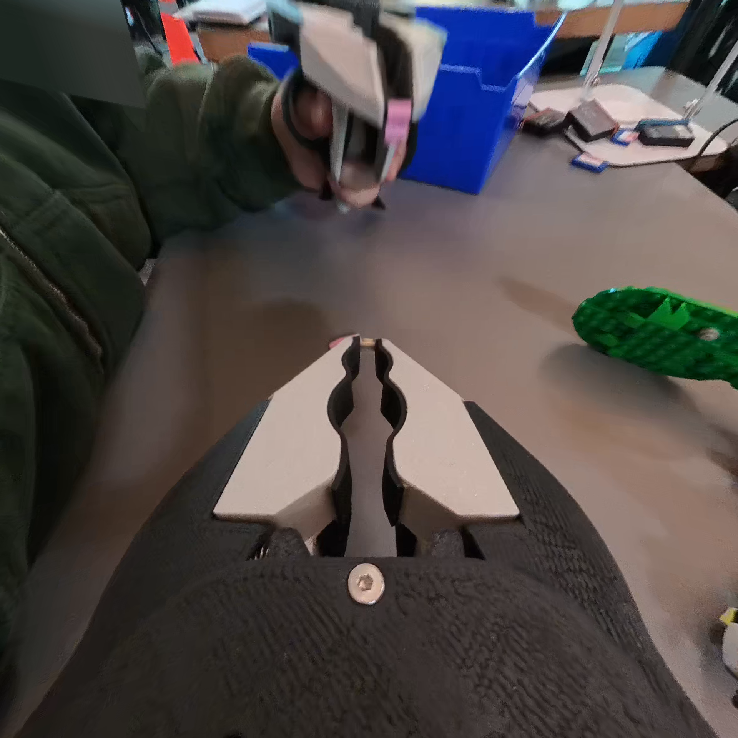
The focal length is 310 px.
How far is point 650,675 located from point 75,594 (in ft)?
0.769

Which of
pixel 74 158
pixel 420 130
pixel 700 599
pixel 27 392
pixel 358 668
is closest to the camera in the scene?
pixel 358 668

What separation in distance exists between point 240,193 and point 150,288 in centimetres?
11.7

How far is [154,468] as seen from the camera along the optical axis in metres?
0.193

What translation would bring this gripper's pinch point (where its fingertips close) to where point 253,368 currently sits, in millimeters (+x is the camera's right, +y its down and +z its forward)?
(-86, 13, 77)

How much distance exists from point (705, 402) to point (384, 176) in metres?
0.251

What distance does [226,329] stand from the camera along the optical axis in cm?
25.1

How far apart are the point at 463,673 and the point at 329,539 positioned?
142 mm

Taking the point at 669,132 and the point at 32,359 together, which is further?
the point at 669,132

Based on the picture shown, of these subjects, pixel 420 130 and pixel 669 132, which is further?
pixel 669 132

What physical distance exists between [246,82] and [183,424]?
0.252 meters

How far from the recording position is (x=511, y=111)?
29.4cm

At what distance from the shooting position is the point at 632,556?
0.160 m

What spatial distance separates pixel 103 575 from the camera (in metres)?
0.163

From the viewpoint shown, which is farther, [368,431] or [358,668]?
[368,431]

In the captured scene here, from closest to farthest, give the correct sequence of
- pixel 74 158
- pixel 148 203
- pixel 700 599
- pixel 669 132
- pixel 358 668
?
pixel 358 668 < pixel 700 599 < pixel 74 158 < pixel 148 203 < pixel 669 132

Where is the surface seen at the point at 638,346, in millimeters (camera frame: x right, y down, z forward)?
(173, -14, 199)

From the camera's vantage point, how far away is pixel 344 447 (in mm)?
80

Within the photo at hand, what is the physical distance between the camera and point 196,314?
0.260 metres

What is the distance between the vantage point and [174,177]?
262 mm

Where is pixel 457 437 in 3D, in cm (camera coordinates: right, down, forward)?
(2.3, 1.8, 8.2)

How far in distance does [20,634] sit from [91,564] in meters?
0.036

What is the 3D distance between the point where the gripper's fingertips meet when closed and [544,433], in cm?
13.2

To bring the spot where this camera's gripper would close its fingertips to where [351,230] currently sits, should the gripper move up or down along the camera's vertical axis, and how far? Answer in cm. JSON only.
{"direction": "up", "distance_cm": 12.7}

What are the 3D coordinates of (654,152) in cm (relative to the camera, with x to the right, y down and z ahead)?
(34.2, -25.9, 37.1)

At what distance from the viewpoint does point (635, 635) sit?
0.156 feet

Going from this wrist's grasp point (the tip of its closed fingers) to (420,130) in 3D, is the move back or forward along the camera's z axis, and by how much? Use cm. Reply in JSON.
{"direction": "forward", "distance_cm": 15.9}
